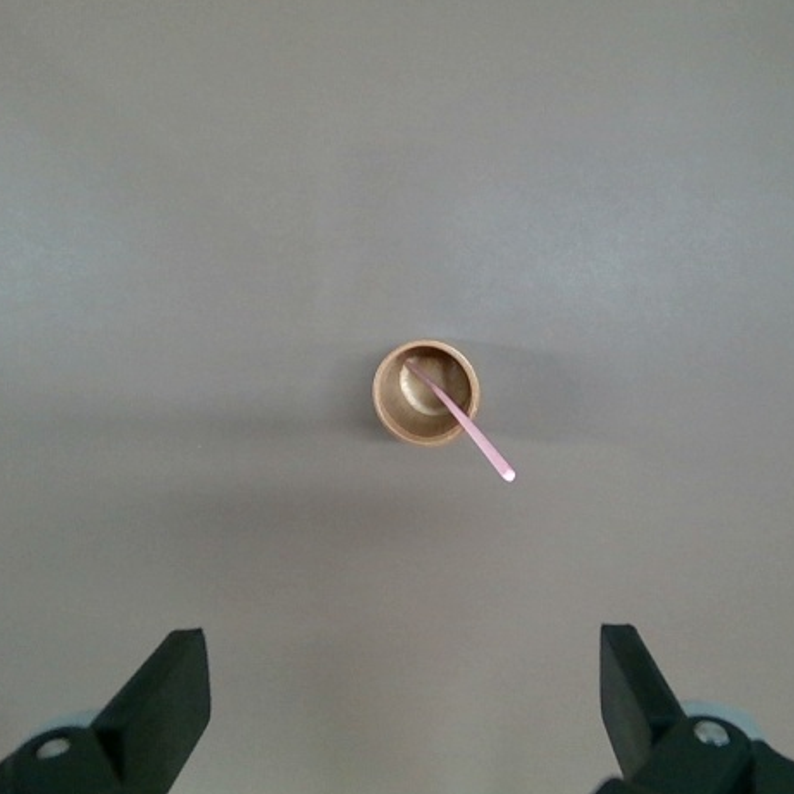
Along the gripper's pointing direction, how far is the fingertip plane from the orange-brown cup? Roughly is fine. Tell me briefly.
Still 0.45 m.

